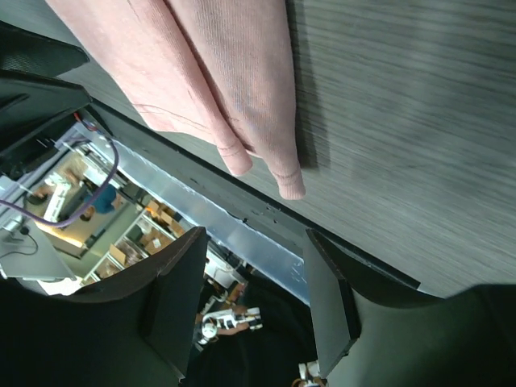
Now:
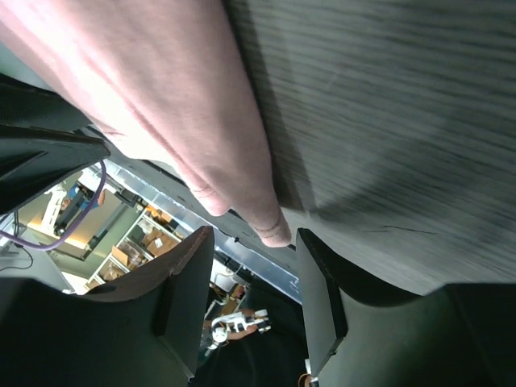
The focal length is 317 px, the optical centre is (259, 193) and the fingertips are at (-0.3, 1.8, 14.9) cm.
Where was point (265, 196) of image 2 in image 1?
[289, 141]
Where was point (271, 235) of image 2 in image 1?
[289, 183]
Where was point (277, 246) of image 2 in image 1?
[293, 198]
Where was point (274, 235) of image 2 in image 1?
[292, 184]
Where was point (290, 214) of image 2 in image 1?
[305, 173]
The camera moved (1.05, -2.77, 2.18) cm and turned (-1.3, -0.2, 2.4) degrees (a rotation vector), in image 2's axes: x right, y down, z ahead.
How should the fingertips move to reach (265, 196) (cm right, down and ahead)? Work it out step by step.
Match in image 1: (289, 141)
Lens distortion: small
Without the rotation = (289, 141) rotated by (1.3, 0.2, -2.4) degrees = (288, 132)
Shift in y = 132 - 196 = -64 px
Pixels from centre = 132 - 193 = -61 px
Depth = (focal length * move down - pixels from centre * move ahead) / shift = (317 * (-2.77) - (-61) * 2.18) / (-64) = (-878.09 - (-132.98)) / (-64) = -745.11 / (-64) = 11.6 cm
Right of the camera = (x - centre x) * depth / focal length = (265 - 259) * 11.6 / 317 = 0.2 cm
Down from the camera = (y - centre y) * depth / focal length = (196 - 193) * 11.6 / 317 = 0.1 cm
Offset = (right, down, depth) - fingertips = (0.2, 0.1, 11.6) - (-0.3, 1.8, 14.9) = (0.5, -1.7, -3.3) cm
Between the fingers? no
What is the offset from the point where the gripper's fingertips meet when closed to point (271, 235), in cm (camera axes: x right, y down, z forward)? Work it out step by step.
Match in image 1: (289, 183)
Lens distortion: small
Without the rotation = (289, 183) rotated by (1.3, 0.2, -2.4) degrees = (290, 175)
Shift in y = 175 - 235 = -60 px
Pixels from centre = 175 - 193 = -18 px
Depth = (focal length * move down - pixels from centre * move ahead) / shift = (317 * (-2.77) - (-18) * 2.18) / (-60) = (-878.09 - (-39.24)) / (-60) = -838.85 / (-60) = 14.0 cm
Right of the camera = (x - centre x) * depth / focal length = (271 - 259) * 14.0 / 317 = 0.5 cm
Down from the camera = (y - centre y) * depth / focal length = (235 - 193) * 14.0 / 317 = 1.9 cm
Offset = (right, down, depth) - fingertips = (0.5, 1.9, 14.0) - (-0.3, 1.8, 14.9) = (0.8, 0.1, -0.9) cm
Between the fingers? yes
